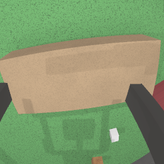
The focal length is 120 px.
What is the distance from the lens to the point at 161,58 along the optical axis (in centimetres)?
20.2

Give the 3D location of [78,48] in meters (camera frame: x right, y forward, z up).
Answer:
(-0.004, 0.128, 0.036)

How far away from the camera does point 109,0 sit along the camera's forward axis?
0.148 metres

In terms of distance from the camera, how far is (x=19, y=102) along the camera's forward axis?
156mm

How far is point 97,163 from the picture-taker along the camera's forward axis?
1.077ft

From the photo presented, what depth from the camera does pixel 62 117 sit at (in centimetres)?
24.4

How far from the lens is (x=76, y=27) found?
0.164 m

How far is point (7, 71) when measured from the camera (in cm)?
13.2

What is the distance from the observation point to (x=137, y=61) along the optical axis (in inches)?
5.62

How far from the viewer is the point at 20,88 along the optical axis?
0.145 m
